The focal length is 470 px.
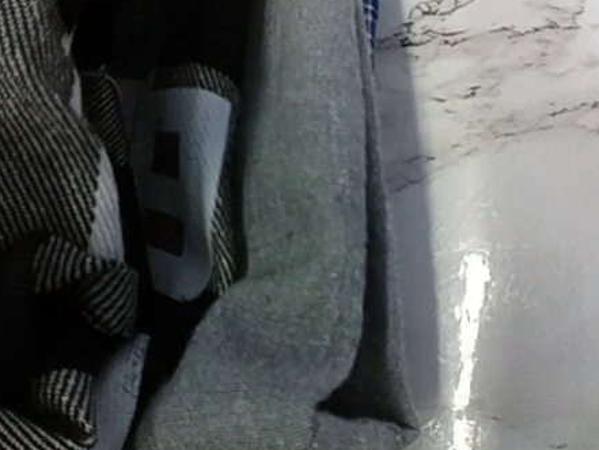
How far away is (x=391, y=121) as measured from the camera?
0.362 ft

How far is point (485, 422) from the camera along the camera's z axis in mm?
84

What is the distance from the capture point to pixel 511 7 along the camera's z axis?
103 millimetres

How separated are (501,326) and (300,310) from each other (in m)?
0.049

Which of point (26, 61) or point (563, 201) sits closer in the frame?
point (26, 61)

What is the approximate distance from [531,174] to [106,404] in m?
0.091

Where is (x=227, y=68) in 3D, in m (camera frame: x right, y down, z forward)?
(-0.012, -0.027, 0.076)

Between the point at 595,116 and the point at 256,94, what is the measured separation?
0.244 feet

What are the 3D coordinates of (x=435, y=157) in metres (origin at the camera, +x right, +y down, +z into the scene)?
(0.031, -0.015, 0.103)

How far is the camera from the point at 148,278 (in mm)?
76

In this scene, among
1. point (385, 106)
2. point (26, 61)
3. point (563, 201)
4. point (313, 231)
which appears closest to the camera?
point (26, 61)

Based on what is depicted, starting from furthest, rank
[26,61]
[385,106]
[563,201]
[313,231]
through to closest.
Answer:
[385,106], [563,201], [313,231], [26,61]

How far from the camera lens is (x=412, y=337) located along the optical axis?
0.313 feet

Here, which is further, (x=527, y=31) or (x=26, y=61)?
(x=527, y=31)

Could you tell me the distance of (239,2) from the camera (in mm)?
79

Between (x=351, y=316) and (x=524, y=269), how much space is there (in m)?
0.047

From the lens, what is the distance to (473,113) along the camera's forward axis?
0.102m

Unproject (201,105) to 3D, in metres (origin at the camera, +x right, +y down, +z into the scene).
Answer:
(-0.016, -0.020, 0.074)

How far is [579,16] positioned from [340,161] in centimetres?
8.1

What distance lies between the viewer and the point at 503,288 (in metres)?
0.090

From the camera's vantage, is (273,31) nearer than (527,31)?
Yes

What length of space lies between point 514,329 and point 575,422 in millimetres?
23

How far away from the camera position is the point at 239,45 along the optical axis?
79 mm
